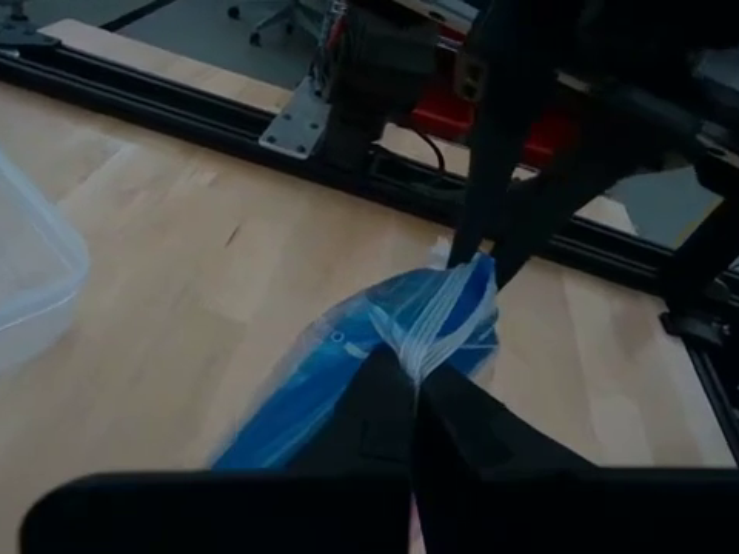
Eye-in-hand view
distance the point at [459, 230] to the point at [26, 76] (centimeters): 48.4
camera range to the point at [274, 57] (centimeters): 257.8
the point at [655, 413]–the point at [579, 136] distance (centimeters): 30.8
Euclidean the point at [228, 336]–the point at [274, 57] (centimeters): 256.8
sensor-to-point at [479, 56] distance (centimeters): 17.0
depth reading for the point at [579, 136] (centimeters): 17.2
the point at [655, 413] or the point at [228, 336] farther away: point at [655, 413]
